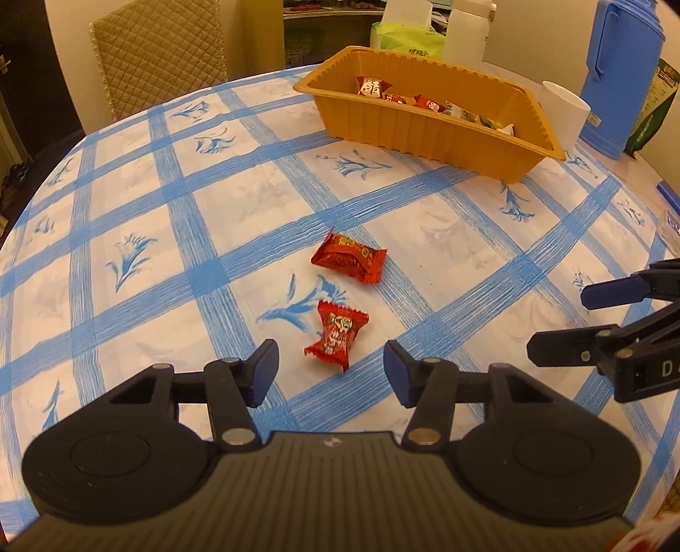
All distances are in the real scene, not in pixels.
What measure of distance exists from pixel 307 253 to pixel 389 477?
7.51 inches

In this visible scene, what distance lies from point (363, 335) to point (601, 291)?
6.99 inches

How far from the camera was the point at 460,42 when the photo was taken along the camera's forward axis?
0.373m

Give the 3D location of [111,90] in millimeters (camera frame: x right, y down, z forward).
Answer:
(-697, -566, 703)

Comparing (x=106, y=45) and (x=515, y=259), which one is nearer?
(x=515, y=259)

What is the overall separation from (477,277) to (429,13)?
50.2cm

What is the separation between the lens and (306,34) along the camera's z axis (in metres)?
1.061

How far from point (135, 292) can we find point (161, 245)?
4.7 cm

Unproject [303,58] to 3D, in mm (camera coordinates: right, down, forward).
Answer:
(-119, -871, 1106)

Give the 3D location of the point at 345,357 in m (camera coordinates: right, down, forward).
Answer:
(0.007, 0.049, 0.170)

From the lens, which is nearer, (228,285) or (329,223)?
(228,285)

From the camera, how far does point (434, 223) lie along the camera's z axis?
0.253 metres

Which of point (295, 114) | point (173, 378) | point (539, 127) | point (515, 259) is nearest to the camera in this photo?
point (173, 378)

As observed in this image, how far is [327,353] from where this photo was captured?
0.170m

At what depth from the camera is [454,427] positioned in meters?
0.155

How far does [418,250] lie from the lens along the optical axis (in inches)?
9.22

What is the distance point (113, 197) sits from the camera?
27.2 centimetres

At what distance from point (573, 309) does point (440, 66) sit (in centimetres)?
35.6

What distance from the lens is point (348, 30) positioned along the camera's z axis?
1.115m

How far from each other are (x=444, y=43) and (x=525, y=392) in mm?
532

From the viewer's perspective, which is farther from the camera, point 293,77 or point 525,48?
point 525,48

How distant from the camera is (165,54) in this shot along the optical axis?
737mm

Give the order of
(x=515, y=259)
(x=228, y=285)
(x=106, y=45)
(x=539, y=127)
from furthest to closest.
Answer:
(x=106, y=45), (x=539, y=127), (x=515, y=259), (x=228, y=285)
